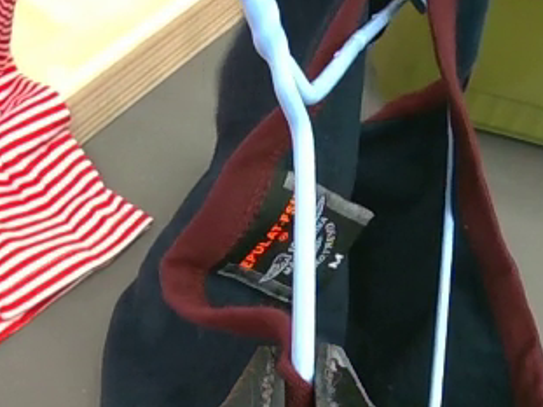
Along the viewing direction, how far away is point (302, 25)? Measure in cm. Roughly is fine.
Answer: Depth: 17 centimetres.
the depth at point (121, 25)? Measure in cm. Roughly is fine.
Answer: Approximately 61 centimetres.
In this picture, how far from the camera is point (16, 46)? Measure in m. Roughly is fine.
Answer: I'd estimate 0.58 metres.
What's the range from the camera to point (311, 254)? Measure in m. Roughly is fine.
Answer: Point (311, 254) sits about 0.12 metres away.
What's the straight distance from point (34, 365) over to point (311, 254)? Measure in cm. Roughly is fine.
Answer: They're about 35 centimetres apart.
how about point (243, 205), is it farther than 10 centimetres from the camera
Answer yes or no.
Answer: yes
